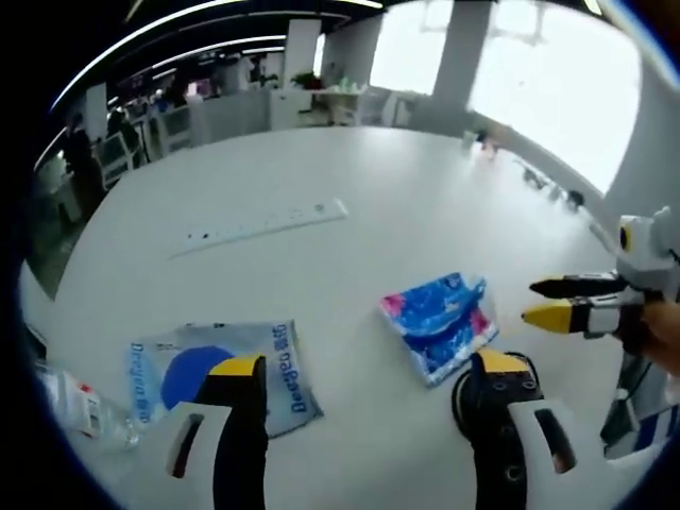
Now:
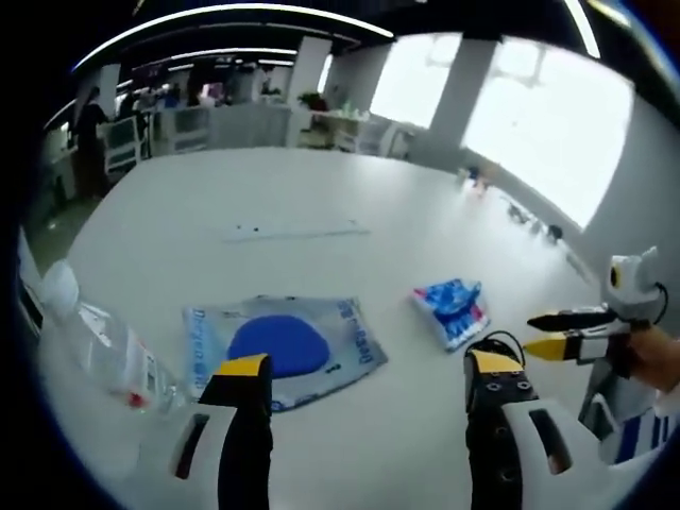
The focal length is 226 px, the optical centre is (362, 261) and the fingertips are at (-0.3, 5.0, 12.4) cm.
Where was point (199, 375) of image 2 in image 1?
[143, 410]
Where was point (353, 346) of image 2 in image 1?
[284, 390]
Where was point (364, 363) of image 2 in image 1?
[297, 413]
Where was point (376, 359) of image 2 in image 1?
[310, 410]
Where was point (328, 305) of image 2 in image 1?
[263, 331]
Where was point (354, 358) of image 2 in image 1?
[285, 405]
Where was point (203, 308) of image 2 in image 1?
[141, 341]
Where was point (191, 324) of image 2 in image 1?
[130, 360]
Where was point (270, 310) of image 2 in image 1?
[199, 341]
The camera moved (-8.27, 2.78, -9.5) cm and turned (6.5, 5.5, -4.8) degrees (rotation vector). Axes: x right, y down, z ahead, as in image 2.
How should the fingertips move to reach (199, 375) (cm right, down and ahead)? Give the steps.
In image 1: (143, 410)
Lens distortion: too large to triangulate
Depth by eye ≈ 15.7 cm
Right of the camera ≈ -15.9 cm
Down from the camera ≈ 11.1 cm
From the fingertips = (right, down, depth) − fingertips = (-15.9, 11.1, 15.7) − (-0.3, 5.0, 12.4) = (-15.6, 6.1, 3.3) cm
If I closed now, would that point be between the fingertips? no
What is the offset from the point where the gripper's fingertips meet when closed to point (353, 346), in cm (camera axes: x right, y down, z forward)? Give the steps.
In image 1: (284, 390)
Lens distortion: too large to triangulate
Depth by eye ≈ 24.1 cm
Right of the camera ≈ -1.0 cm
Down from the camera ≈ 9.6 cm
From the fingertips = (right, down, depth) − fingertips = (-1.0, 9.6, 24.1) − (-0.3, 5.0, 12.4) = (-0.7, 4.6, 11.7) cm
If I closed now, would that point be between the fingertips? no
